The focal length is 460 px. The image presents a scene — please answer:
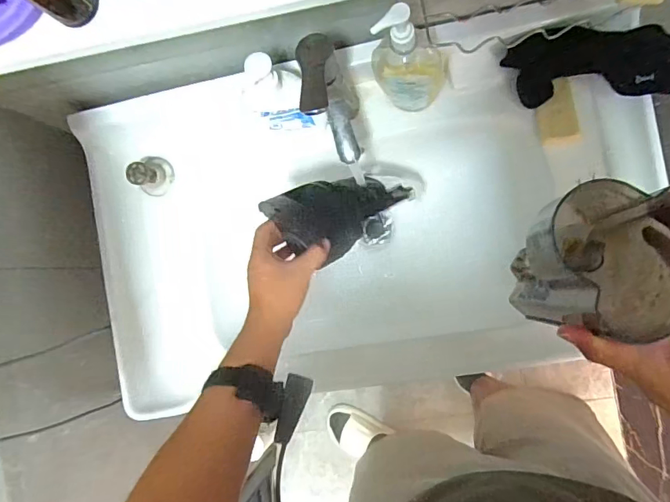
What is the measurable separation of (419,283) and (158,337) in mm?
445

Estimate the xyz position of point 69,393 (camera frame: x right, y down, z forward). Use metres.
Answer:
(-0.406, 0.220, 0.742)

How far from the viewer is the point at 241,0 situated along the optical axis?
0.489 meters

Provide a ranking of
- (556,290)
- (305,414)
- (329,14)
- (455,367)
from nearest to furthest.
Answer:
1. (556,290)
2. (329,14)
3. (455,367)
4. (305,414)

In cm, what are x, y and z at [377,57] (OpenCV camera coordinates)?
(5.4, -23.9, 56.8)

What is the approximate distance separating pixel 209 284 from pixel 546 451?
55.1cm

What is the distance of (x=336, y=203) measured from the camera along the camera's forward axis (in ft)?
2.021

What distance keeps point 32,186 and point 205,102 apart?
0.302 m

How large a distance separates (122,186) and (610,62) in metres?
0.729

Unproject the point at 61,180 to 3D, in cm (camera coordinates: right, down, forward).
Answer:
(-45.5, -11.8, 80.8)

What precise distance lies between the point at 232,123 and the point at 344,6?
0.923ft

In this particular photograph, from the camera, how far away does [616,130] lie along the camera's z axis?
61.7cm

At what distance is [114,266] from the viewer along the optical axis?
736mm

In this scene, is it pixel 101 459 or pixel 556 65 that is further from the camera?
pixel 101 459

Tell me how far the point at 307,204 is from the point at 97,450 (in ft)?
1.826

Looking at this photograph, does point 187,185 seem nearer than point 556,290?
No

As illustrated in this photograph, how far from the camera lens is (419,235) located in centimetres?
79.8

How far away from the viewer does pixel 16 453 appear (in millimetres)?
664

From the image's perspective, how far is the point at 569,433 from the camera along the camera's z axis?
661 mm

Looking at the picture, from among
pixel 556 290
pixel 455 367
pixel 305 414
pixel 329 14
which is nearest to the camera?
pixel 556 290

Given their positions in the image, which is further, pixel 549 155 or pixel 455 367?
pixel 455 367

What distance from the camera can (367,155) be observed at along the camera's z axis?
2.423ft

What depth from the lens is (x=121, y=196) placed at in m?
0.741
